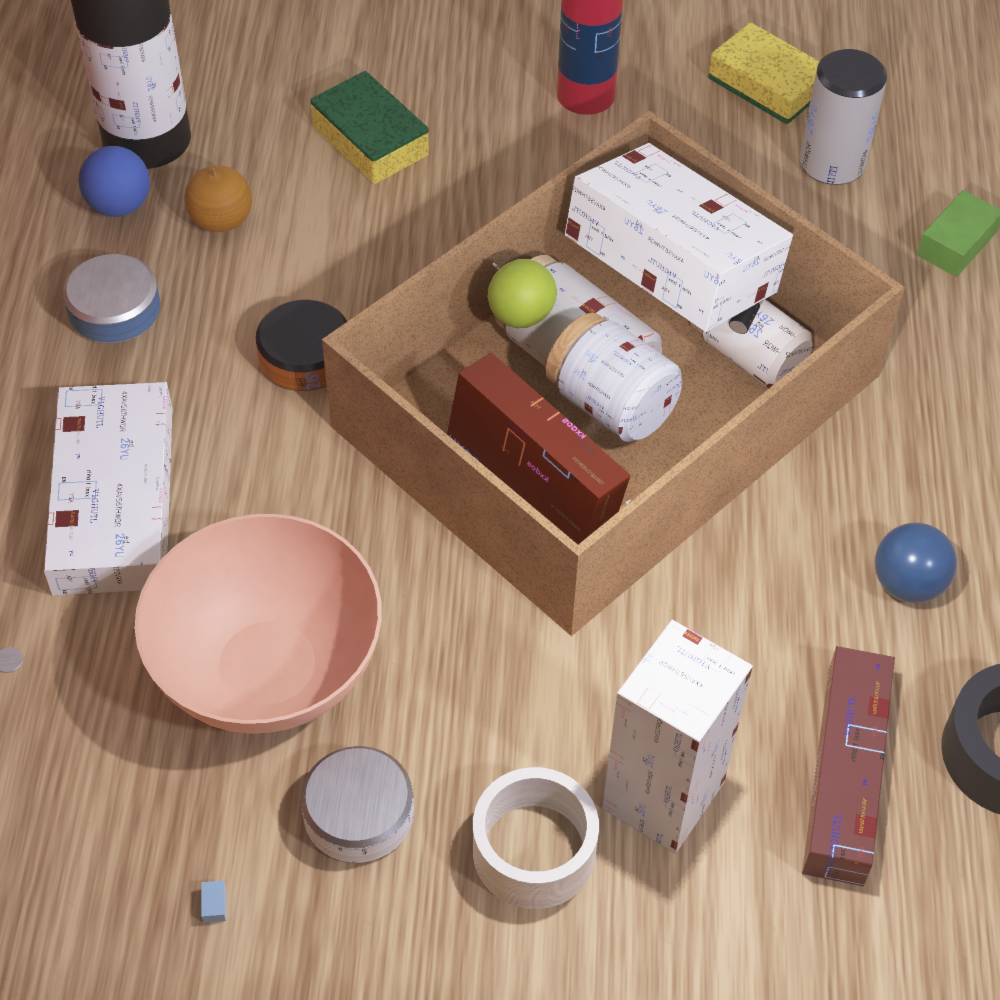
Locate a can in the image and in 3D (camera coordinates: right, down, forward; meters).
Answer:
(296, 343), at (-0.182, -0.140, 1.662)

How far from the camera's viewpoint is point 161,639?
1.477m

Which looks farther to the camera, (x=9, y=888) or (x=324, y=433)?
(x=324, y=433)

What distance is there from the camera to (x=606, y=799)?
1424 millimetres

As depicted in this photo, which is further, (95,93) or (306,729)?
(95,93)

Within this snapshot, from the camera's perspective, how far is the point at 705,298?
1575 millimetres

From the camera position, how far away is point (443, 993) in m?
1.354

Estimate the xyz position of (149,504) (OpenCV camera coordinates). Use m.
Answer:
(-0.293, 0.004, 1.553)

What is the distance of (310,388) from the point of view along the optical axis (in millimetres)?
1669

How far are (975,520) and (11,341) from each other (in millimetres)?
879

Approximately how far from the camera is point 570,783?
4.592 feet

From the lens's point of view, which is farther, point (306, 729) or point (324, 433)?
point (324, 433)

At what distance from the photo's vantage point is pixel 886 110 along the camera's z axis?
189.5 centimetres

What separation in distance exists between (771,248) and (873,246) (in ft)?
0.774

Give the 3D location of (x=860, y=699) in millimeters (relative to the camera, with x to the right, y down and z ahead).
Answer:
(282, 156, 1454)

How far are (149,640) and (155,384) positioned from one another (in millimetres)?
272

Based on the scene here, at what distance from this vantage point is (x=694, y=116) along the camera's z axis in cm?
188.6

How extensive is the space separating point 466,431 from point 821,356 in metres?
0.304
